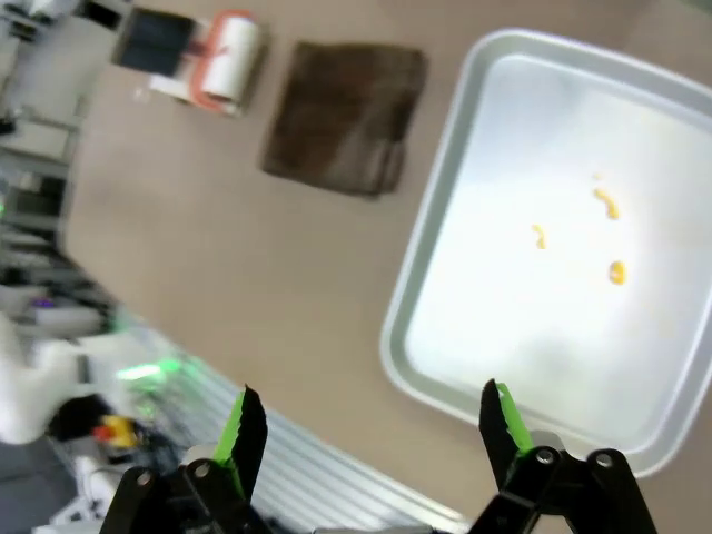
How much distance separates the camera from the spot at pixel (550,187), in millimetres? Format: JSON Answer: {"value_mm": 328}
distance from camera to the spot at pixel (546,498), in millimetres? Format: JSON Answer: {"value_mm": 81}
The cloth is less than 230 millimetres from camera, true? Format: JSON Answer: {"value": false}
